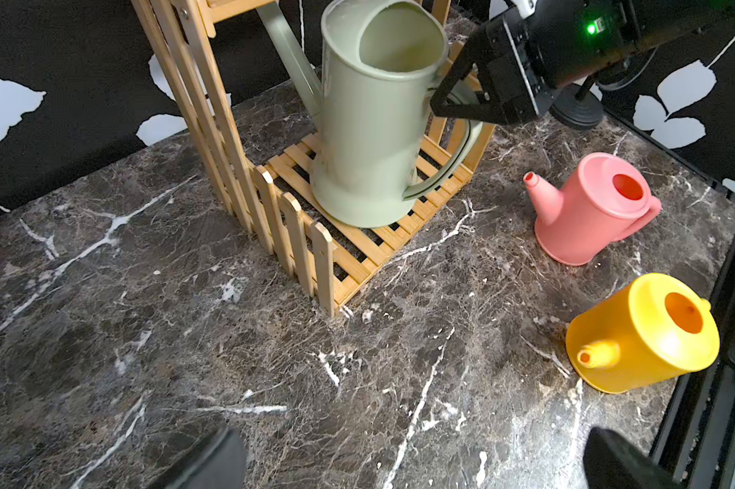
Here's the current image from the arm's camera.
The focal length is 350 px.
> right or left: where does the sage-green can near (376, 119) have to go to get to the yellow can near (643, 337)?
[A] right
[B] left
[A] right
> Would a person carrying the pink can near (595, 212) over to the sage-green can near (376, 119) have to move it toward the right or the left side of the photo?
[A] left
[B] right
[A] left
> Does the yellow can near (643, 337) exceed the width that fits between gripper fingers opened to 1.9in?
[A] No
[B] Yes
[B] Yes
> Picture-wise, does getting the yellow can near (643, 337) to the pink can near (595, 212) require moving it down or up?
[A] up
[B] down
[A] up
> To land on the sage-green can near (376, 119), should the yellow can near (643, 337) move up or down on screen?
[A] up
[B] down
[A] up
